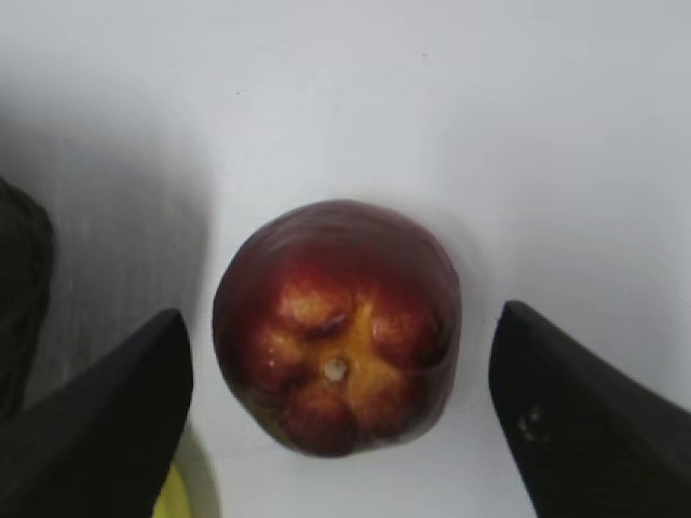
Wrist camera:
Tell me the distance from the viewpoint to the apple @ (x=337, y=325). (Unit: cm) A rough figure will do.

11 cm

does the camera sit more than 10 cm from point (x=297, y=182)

yes

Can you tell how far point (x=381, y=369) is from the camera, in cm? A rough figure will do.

11 cm

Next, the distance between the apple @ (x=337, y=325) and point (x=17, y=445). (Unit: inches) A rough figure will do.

2 in

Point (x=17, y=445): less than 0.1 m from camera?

yes

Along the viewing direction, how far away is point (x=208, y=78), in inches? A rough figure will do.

7 in

